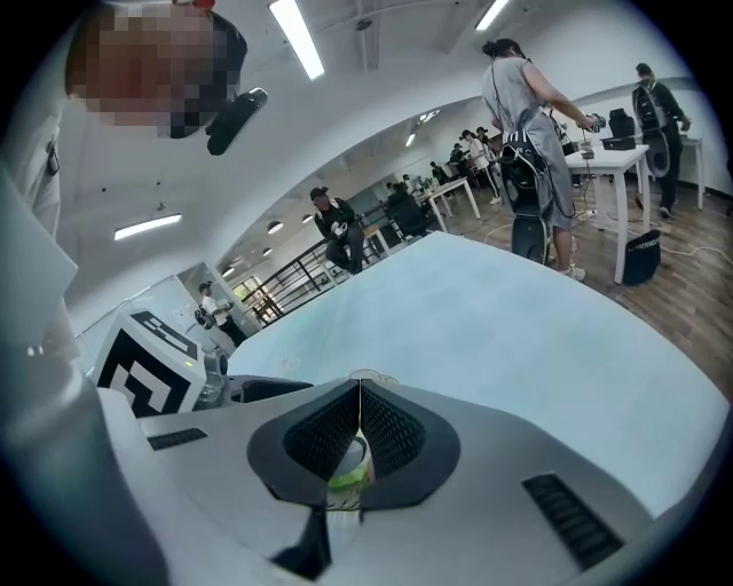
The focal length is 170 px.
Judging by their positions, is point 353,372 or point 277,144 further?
point 277,144

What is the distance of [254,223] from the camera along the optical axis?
2.82 meters

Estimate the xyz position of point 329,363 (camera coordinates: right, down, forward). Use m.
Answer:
(-0.073, 0.136, 0.320)

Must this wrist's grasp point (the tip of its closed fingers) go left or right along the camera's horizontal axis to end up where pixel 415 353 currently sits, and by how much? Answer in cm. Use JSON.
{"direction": "right", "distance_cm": 7.6}

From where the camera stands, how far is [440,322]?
253 mm

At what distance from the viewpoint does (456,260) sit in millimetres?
374

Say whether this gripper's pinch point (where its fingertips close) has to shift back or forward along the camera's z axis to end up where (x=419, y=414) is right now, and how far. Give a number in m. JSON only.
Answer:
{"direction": "back", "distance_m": 0.029}

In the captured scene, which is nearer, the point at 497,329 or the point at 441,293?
the point at 497,329

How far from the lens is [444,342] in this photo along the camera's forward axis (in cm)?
21.7

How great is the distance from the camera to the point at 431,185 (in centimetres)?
240.1

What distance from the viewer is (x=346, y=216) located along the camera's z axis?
2.03m

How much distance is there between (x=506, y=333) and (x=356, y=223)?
7.117ft

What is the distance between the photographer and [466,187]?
225.7 cm

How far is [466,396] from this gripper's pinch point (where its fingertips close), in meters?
0.12

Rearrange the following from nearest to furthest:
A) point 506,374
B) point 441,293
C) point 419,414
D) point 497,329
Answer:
point 419,414
point 506,374
point 497,329
point 441,293

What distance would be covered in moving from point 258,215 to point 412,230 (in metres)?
2.71

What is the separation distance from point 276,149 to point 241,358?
3.25 meters

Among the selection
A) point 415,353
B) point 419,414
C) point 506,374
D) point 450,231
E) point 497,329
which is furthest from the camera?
point 450,231

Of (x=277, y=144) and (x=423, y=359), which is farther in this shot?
(x=277, y=144)

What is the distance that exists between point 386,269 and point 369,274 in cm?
8.3

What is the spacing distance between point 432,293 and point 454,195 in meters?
5.89

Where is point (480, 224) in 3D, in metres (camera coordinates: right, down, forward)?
(1.726, -1.047, 2.248)

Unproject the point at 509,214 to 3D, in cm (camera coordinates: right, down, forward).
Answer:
(208.9, -116.4, 198.4)

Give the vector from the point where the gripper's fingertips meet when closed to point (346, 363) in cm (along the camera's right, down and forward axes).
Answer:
(-2.9, 7.1, 18.8)

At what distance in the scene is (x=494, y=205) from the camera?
2.56m

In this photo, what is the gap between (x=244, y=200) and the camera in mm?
2555

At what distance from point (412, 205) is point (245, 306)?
4024 mm
